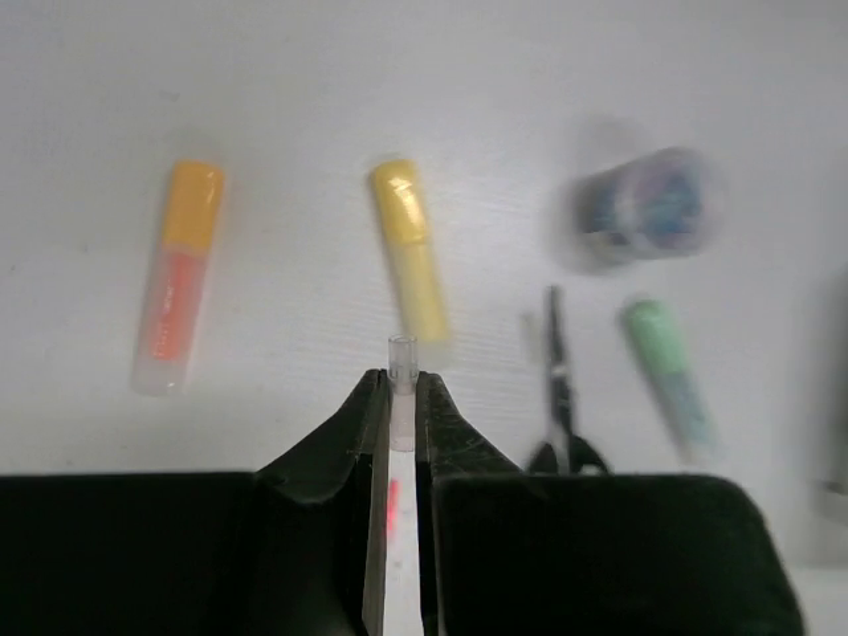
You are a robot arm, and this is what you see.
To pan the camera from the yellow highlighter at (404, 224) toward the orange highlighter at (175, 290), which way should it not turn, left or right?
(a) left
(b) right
(b) right
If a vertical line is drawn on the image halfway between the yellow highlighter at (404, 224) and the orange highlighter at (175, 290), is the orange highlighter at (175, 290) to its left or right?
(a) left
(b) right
(a) left
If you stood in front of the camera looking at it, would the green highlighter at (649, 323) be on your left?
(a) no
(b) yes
(b) yes
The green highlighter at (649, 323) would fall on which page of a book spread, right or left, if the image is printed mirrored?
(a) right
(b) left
(b) left
